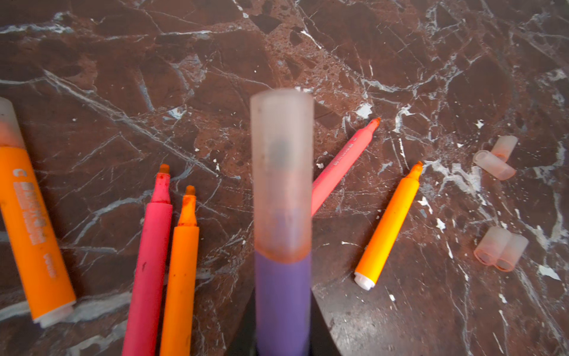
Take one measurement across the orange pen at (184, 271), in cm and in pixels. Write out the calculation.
Actual size ≈ 1.5 cm
Edges: (169, 270), (195, 272)
Apparent size = √((195 − 169)² + (272 − 270)²) = 26 px
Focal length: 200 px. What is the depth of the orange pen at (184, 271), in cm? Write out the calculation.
Depth = focal length × actual size ÷ apparent size = 200 × 1.5 ÷ 26 = 11.5 cm
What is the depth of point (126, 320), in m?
0.118
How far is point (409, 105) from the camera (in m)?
0.219
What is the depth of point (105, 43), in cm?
15.9
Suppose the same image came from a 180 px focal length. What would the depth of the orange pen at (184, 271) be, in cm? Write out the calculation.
Depth = focal length × actual size ÷ apparent size = 180 × 1.5 ÷ 26 = 10.4 cm
